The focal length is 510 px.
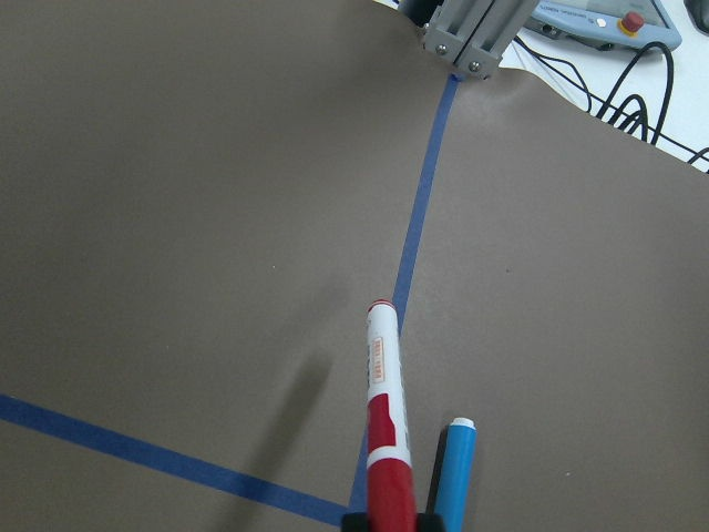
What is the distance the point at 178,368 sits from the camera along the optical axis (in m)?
0.27

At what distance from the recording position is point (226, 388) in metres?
0.27

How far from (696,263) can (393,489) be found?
0.41 m

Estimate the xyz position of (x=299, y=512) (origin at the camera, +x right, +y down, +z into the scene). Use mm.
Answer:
(-27, 121, 254)

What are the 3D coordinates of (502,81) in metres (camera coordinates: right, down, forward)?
(0.134, -0.169, 0.466)

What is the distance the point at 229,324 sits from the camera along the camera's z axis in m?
0.28

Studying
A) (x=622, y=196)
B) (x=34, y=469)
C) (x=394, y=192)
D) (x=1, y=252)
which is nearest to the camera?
(x=34, y=469)

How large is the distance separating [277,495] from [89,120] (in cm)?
24.5

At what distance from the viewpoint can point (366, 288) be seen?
1.062ft

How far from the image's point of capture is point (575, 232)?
0.41 metres

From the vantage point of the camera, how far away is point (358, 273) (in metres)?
0.33

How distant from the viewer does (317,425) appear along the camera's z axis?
0.28 m

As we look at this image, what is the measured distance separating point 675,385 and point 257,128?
1.151 feet

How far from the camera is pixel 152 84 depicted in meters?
0.34

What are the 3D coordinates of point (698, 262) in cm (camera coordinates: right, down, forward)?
(29.8, -0.5, 44.5)

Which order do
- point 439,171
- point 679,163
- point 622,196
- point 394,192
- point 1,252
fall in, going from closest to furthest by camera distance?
point 1,252 < point 394,192 < point 439,171 < point 622,196 < point 679,163

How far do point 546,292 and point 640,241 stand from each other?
4.90 inches

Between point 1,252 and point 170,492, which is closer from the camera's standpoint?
point 170,492

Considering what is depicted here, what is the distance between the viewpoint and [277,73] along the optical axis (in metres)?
0.38

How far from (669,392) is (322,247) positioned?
270 mm

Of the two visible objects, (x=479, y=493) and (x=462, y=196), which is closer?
(x=479, y=493)

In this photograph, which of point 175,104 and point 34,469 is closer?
point 34,469

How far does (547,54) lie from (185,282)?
635mm
